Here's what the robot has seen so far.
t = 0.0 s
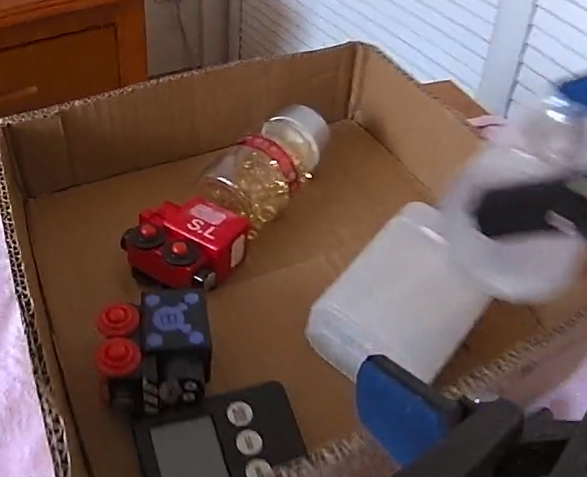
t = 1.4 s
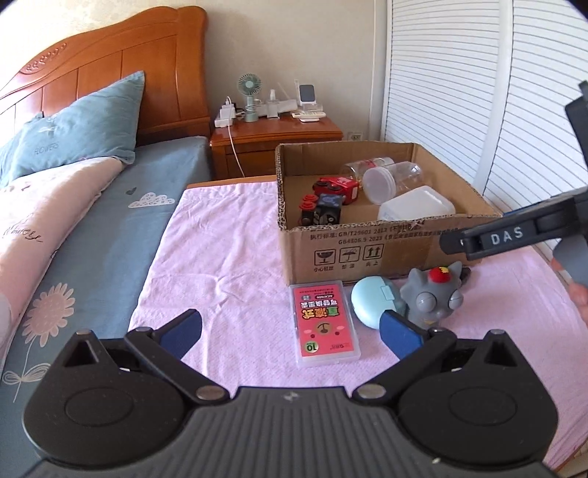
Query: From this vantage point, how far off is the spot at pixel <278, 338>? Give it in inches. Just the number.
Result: 9.5
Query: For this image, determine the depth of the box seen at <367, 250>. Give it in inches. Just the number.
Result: 10.1
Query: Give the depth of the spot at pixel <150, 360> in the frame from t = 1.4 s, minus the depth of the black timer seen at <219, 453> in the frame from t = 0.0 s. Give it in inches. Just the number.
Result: -6.6
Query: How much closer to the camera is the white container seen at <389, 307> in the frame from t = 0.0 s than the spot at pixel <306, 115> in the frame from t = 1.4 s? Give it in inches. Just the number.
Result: 29.3
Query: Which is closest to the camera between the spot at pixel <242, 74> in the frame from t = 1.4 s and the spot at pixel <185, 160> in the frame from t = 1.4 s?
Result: spot at pixel <185, 160> in the frame from t = 1.4 s
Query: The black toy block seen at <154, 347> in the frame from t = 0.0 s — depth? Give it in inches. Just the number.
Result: 9.5
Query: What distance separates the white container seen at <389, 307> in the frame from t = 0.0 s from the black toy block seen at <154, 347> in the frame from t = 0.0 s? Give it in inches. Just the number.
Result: 4.0
